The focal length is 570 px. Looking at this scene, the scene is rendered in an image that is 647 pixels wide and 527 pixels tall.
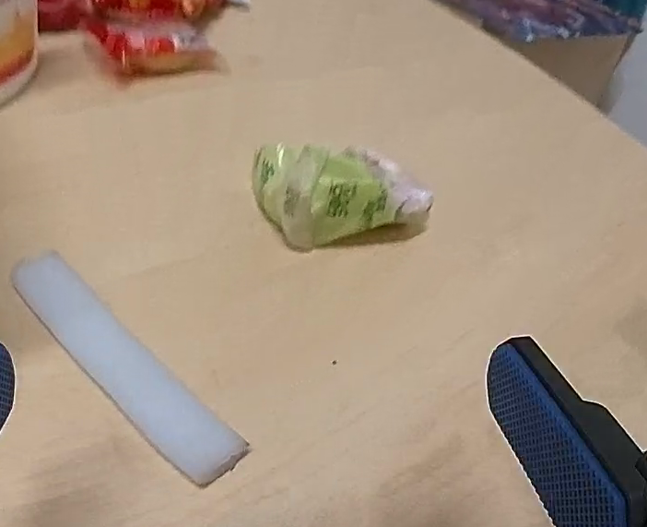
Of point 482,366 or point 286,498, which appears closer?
point 286,498

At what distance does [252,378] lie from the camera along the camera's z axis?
0.666 feet

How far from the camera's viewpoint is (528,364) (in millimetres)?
103

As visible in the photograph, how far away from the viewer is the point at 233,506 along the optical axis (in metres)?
0.167

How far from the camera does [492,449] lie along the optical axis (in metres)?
0.205

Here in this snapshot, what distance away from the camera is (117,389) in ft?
0.588

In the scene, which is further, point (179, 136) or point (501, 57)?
point (501, 57)

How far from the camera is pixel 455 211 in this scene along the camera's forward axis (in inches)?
12.07

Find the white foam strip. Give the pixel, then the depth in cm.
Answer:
(127, 366), 18.3 cm

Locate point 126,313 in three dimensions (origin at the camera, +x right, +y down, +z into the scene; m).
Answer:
(-0.074, 0.020, 0.206)

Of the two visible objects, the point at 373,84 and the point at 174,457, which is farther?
the point at 373,84

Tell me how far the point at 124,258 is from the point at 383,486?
13.5 centimetres

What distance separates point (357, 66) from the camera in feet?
1.329

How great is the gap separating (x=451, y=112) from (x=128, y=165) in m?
0.235

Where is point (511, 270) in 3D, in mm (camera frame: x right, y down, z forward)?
(97, 6, 282)

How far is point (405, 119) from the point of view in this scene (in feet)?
1.198

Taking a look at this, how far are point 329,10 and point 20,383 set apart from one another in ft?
1.398

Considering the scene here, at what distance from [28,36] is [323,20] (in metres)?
0.267
